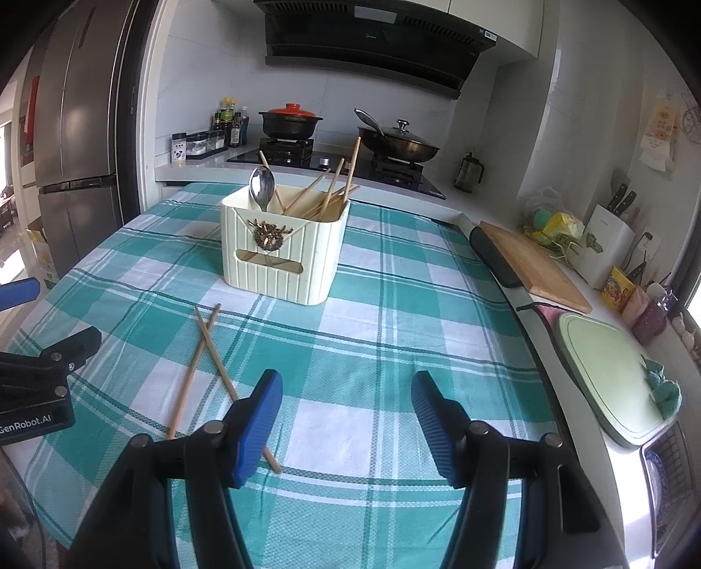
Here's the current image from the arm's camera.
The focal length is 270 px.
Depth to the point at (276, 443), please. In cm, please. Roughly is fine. 22cm.
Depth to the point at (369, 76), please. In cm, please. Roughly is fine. 90cm.
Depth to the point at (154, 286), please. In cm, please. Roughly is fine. 34cm.
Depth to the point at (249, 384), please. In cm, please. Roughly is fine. 26cm.
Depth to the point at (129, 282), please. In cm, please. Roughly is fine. 33cm.
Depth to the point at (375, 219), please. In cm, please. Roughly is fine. 67cm.
